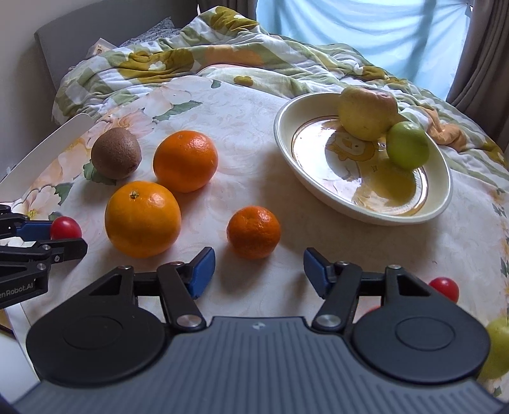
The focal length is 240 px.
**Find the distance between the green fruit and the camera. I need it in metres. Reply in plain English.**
About 0.197 m.

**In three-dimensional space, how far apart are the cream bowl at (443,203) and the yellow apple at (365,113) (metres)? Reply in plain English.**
Close to 0.119 m.

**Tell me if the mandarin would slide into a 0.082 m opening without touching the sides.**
yes

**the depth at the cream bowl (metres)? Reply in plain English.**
0.160 m from the camera.

